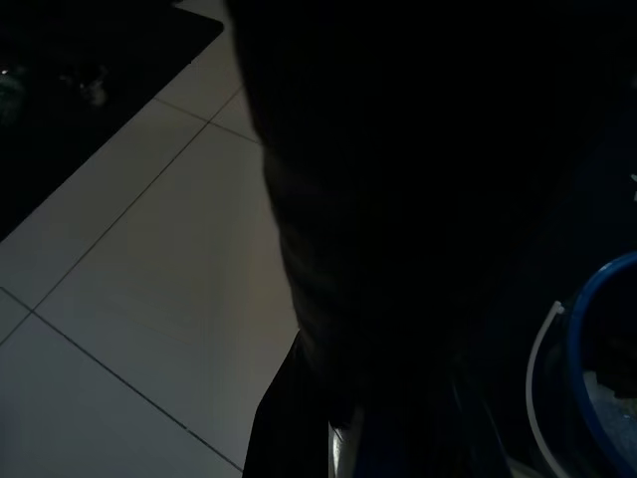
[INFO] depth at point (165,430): 67.2 cm
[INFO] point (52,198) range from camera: 91.6 cm
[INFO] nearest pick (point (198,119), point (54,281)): point (54,281)
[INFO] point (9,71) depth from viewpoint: 102.8 cm
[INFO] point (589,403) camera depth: 38.8 cm
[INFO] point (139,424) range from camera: 67.9 cm
